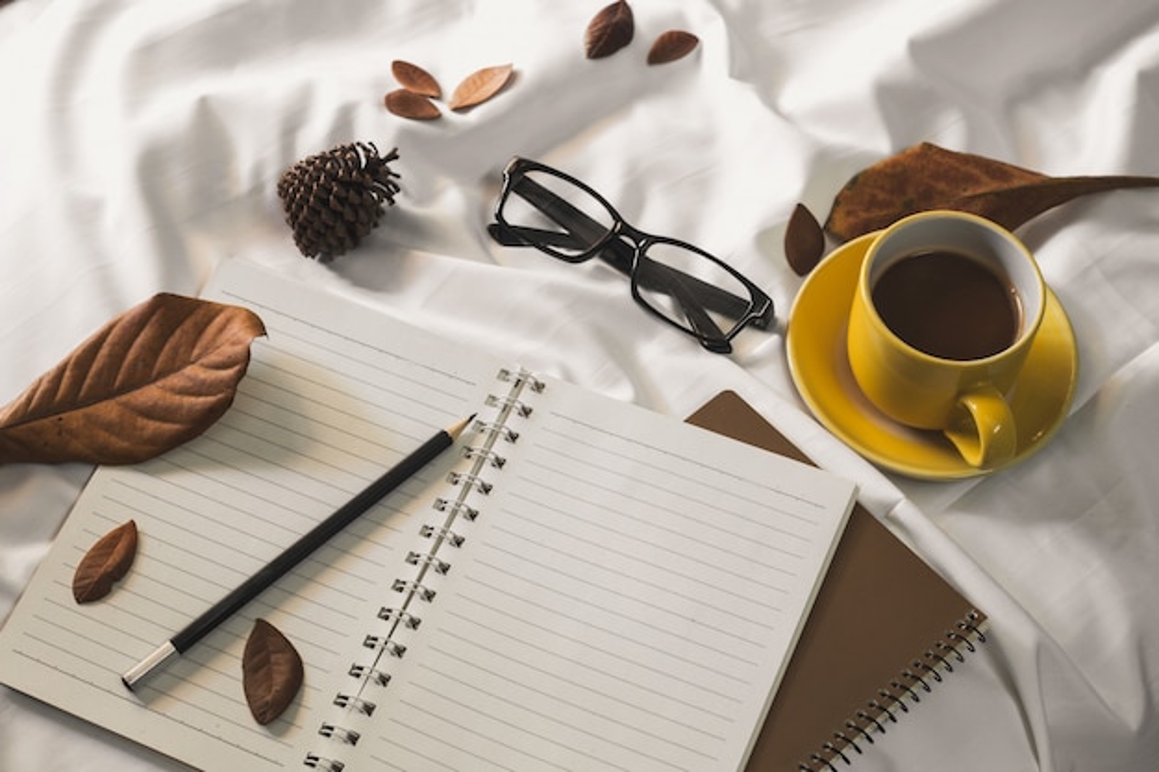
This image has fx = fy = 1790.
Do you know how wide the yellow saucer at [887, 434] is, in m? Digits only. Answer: 0.128
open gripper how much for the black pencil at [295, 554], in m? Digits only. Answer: 0.007
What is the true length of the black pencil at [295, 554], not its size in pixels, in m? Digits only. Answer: 0.187
